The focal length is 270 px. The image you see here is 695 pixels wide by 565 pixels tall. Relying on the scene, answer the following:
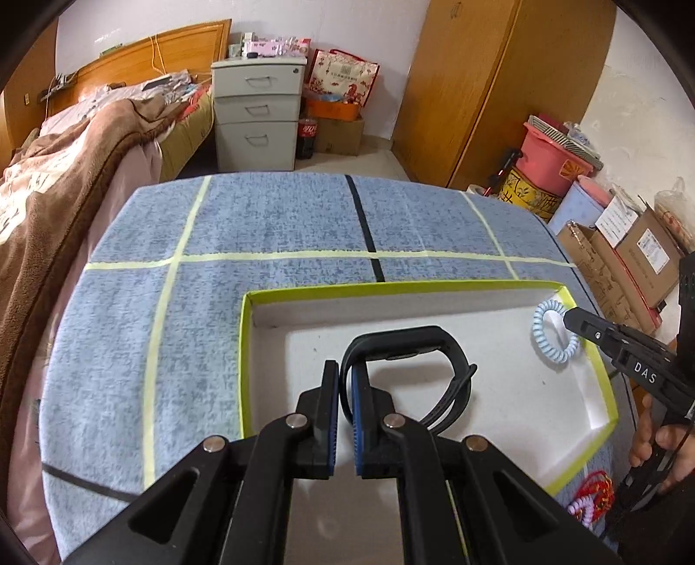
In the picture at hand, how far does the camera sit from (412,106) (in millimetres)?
1157

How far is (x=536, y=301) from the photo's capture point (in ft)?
0.676

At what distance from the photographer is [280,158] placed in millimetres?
1133

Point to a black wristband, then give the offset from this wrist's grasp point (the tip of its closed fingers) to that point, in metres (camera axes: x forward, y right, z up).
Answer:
(408, 370), offset (0.026, 0.040, -0.009)

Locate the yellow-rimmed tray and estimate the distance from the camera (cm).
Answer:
(243, 365), 11.3 cm

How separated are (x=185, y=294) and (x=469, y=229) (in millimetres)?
274

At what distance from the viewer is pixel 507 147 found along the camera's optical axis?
2.567 feet

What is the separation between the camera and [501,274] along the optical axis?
0.232m

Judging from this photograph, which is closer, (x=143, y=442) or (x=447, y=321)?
(x=143, y=442)

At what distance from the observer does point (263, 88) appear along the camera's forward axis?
805 mm

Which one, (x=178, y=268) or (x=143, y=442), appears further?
(x=178, y=268)

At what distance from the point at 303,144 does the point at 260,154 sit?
0.255 m

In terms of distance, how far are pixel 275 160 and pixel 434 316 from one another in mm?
1231

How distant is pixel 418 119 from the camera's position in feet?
3.641

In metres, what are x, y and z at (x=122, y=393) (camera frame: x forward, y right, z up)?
(0.111, -0.132, -0.057)

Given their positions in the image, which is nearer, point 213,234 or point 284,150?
point 213,234

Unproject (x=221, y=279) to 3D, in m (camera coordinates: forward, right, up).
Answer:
(0.172, -0.085, 0.014)

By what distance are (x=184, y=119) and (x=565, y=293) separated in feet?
3.727

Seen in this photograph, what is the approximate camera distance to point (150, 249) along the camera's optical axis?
0.578ft
